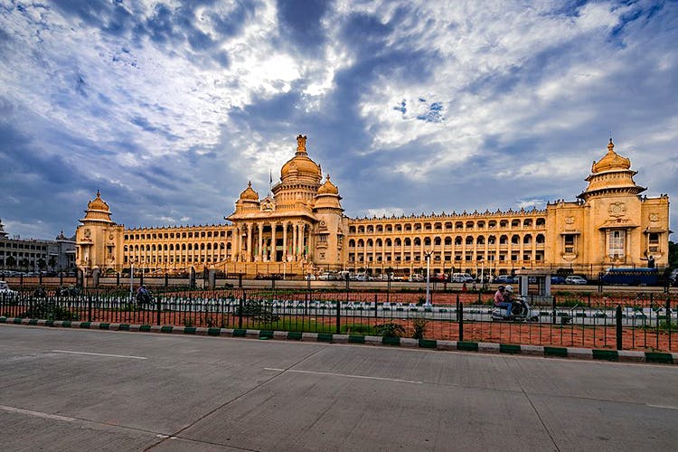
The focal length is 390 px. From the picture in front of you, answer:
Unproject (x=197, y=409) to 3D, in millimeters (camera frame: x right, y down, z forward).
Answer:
(-2118, 2754, 5883)

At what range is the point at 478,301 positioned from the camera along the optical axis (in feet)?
72.8

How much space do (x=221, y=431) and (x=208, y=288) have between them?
3238 cm

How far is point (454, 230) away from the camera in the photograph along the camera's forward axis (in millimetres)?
67562

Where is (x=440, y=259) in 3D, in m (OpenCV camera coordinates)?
(17.39, 5.80, 67.19)

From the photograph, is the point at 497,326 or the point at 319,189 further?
the point at 319,189

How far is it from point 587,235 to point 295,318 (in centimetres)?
5122

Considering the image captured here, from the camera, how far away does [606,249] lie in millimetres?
50750

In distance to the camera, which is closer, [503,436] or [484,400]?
[503,436]

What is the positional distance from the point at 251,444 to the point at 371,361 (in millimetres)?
4888

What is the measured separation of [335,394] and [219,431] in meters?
2.16

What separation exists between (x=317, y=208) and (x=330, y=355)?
57.8 metres

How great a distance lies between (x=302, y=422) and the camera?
5418mm

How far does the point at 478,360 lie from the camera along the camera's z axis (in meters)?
9.49

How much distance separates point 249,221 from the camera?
66.9 metres

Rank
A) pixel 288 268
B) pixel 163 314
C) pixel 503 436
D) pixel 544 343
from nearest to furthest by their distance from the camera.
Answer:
1. pixel 503 436
2. pixel 544 343
3. pixel 163 314
4. pixel 288 268

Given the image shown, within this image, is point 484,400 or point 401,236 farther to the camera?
point 401,236

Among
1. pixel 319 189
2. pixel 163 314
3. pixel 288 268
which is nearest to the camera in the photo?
pixel 163 314

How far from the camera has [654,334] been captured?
13656 millimetres

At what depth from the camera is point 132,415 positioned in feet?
18.6

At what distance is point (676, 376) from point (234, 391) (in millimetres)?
9085

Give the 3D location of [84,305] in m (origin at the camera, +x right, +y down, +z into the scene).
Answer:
(-12.97, 4.03, 20.03)

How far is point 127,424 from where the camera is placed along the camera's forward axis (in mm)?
5348
